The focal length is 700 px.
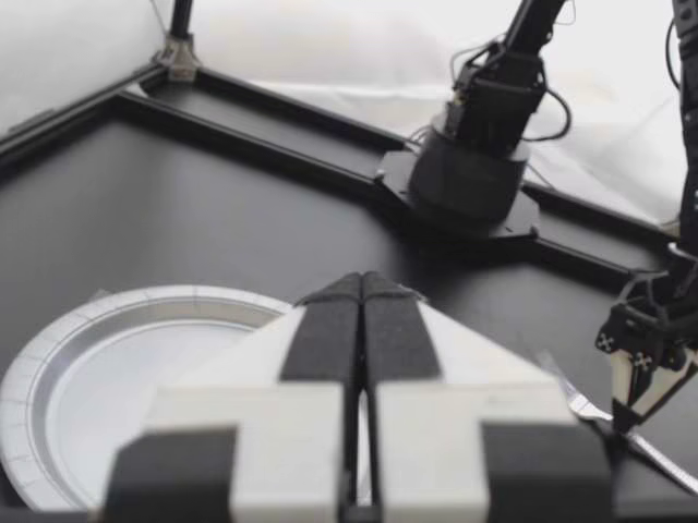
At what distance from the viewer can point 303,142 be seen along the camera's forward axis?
33.07 inches

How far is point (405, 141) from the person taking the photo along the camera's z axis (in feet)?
2.95

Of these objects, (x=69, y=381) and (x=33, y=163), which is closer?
(x=69, y=381)

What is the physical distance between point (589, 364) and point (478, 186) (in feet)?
0.71

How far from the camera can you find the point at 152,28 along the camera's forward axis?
84.5 centimetres

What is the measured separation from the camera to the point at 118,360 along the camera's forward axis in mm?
460

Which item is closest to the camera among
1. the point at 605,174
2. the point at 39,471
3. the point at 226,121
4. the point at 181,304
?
the point at 39,471

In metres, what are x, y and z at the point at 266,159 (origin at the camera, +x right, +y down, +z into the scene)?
(-0.114, -0.108, 0.766)

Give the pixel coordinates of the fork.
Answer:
[578,402]

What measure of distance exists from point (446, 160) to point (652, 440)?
0.33m

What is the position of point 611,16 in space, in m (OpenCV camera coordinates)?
(0.344, -0.345, 0.993)

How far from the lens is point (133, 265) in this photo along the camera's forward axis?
0.55 meters

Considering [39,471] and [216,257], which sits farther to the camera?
[216,257]

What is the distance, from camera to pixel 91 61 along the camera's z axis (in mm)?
742

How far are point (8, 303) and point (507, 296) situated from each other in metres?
0.43

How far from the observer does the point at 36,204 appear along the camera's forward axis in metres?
0.58

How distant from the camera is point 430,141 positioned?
29.23 inches

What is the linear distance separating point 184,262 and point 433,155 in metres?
0.29
